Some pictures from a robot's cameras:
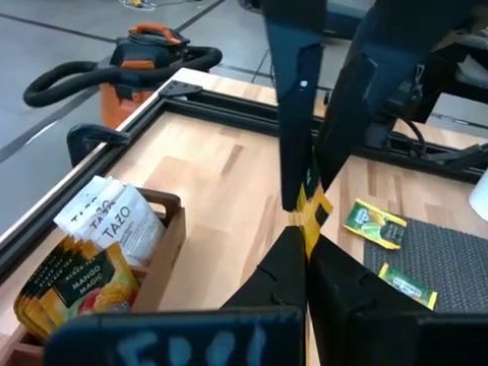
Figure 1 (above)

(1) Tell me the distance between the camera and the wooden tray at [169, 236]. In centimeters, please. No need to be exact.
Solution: 33 centimetres
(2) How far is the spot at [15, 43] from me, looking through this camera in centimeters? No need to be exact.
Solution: 277 centimetres
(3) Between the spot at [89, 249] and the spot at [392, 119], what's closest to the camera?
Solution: the spot at [89, 249]
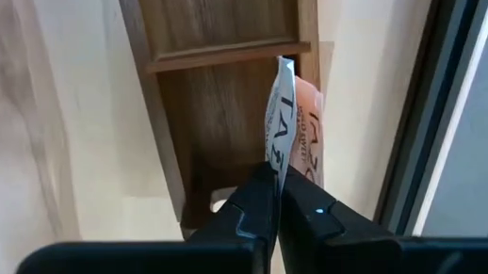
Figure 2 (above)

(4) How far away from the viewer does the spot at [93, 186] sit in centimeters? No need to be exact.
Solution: 21 centimetres
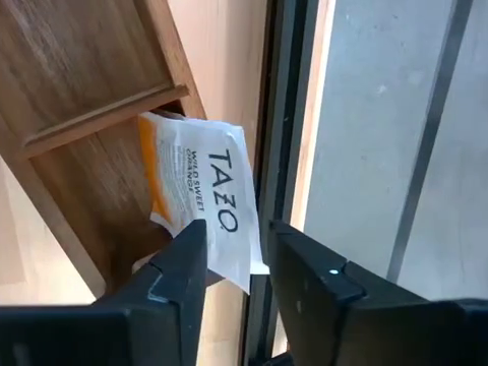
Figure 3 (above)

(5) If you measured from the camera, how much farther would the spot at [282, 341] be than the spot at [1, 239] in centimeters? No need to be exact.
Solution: 9 centimetres
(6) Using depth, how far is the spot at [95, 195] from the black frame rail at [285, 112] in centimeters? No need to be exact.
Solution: 11 centimetres
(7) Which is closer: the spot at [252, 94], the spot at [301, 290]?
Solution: the spot at [301, 290]
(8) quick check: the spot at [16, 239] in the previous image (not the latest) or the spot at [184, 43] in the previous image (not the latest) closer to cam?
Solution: the spot at [184, 43] in the previous image (not the latest)
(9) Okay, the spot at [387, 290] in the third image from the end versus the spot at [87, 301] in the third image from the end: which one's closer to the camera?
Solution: the spot at [387, 290] in the third image from the end
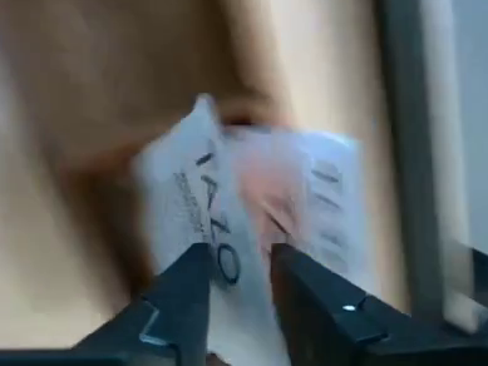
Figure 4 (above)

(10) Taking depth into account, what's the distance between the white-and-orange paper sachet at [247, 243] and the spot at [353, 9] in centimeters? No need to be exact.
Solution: 14 centimetres
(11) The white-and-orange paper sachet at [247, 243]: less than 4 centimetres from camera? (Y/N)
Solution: N
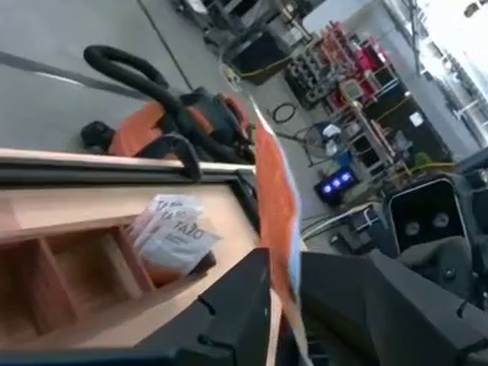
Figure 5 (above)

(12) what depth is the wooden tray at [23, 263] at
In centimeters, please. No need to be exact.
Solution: 29 centimetres
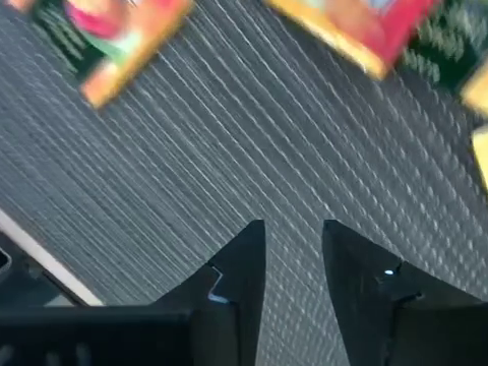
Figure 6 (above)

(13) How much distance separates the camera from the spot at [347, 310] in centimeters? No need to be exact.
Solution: 8 centimetres
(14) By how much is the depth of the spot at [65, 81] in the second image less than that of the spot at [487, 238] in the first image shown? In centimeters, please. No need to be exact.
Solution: 25 centimetres
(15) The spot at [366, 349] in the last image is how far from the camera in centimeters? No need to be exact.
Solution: 7 centimetres
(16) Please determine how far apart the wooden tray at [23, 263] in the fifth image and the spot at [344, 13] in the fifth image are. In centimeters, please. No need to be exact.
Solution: 519 centimetres
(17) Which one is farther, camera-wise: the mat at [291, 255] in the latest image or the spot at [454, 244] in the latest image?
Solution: the mat at [291, 255] in the latest image
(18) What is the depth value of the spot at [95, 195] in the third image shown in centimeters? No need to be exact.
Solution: 17 centimetres
